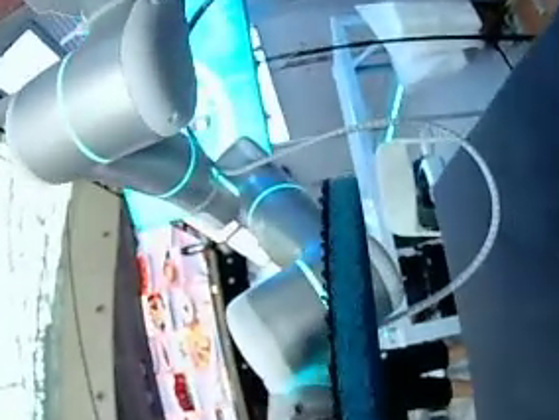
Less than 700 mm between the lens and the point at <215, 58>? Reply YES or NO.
NO
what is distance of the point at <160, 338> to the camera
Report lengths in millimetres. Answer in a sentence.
The distance from the camera to the point at <160, 338> is 6665 mm.
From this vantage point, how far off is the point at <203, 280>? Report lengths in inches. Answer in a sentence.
Measured from the camera, the point at <203, 280> is 274.9 in away.
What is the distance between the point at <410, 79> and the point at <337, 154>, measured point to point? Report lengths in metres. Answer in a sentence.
The distance separating the point at <410, 79> and the point at <337, 154> is roughly 2.626 m.
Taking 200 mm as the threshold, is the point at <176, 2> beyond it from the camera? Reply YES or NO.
YES
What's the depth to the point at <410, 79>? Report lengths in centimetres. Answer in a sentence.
Along the camera's viewing axis, the point at <410, 79> is 211.6 cm out.
